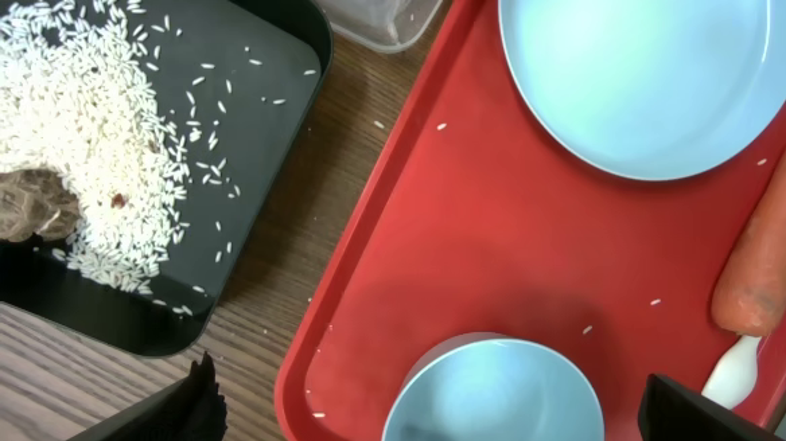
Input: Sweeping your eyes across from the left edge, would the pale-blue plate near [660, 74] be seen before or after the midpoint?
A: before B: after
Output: B
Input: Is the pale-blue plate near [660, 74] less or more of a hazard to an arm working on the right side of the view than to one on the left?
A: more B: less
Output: A
